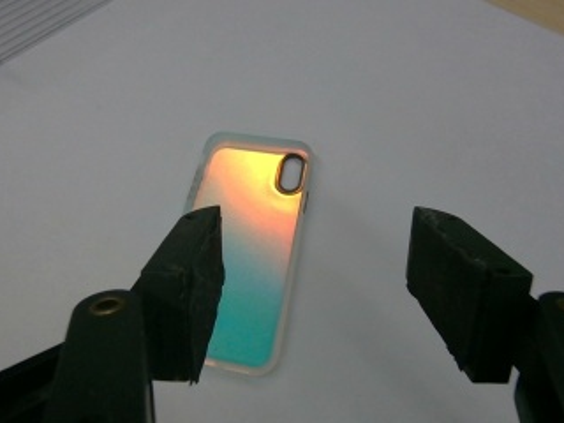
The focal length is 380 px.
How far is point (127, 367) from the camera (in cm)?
5.3
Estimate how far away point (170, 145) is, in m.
0.269
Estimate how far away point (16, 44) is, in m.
0.312
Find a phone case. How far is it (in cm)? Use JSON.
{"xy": [244, 173], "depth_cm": 25.8}
